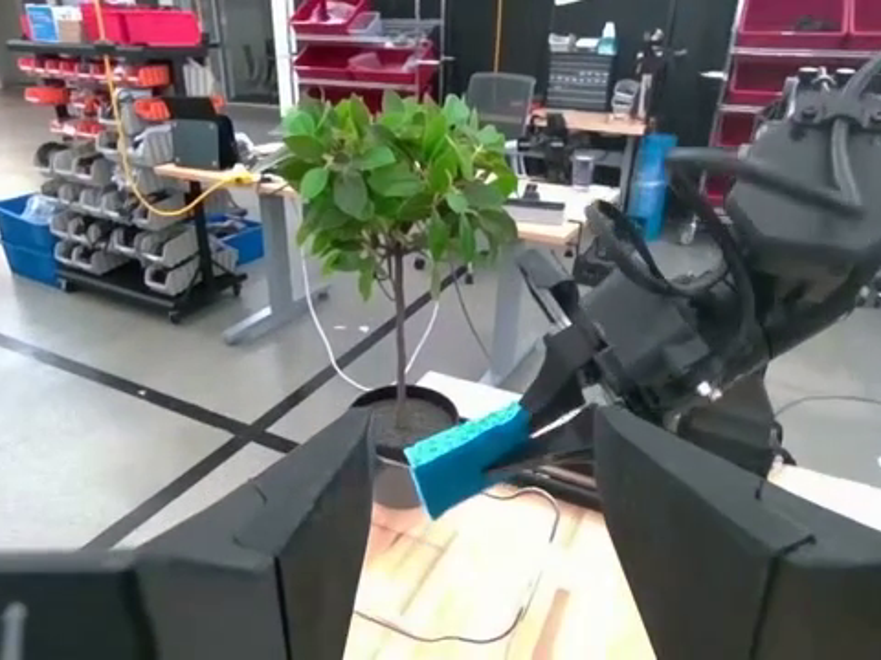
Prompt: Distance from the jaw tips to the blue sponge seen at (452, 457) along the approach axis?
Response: Still 16.8 cm.

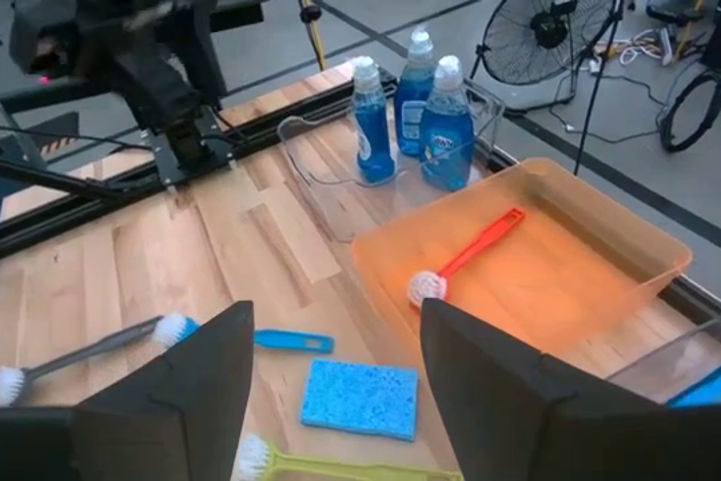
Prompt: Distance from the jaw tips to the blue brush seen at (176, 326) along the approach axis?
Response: Still 31.9 cm.

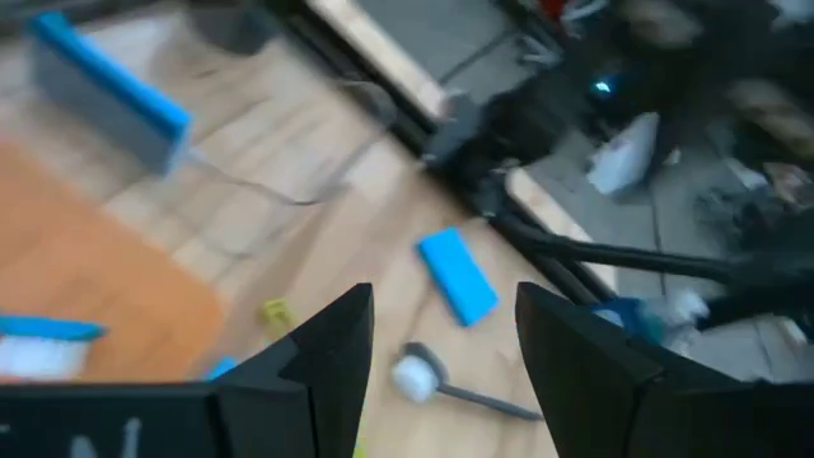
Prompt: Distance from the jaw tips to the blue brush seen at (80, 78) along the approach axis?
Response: Still 19.3 cm.

